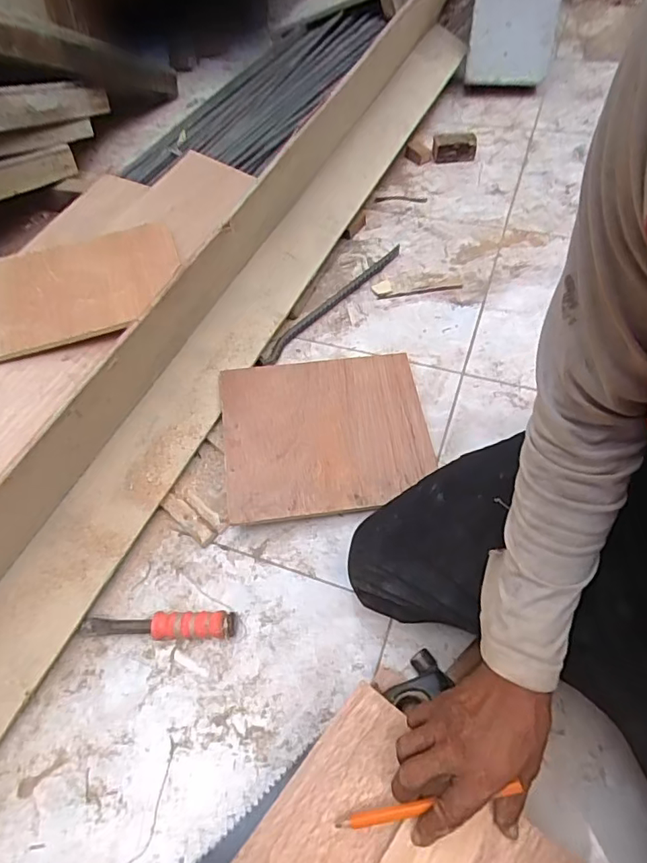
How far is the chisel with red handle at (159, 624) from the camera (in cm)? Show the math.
Endpoints: (81, 628), (237, 624)
True size ≈ 19.8 cm
Size in the image = √((237 - 81)² + (628 - 624)²) = 156 px
Focal length ≈ 510 px
Distance = focal length · true size / size in the image = 510 · 19.8 / 156 = 64.7 cm
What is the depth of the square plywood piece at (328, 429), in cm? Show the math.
Endpoints: (223, 451), (428, 430)
True size ≈ 31.0 cm
Size in the image = √((428 - 223)² + (451 - 430)²) = 206 px
Distance = focal length · true size / size in the image = 510 · 31.0 / 206 = 76.7 cm
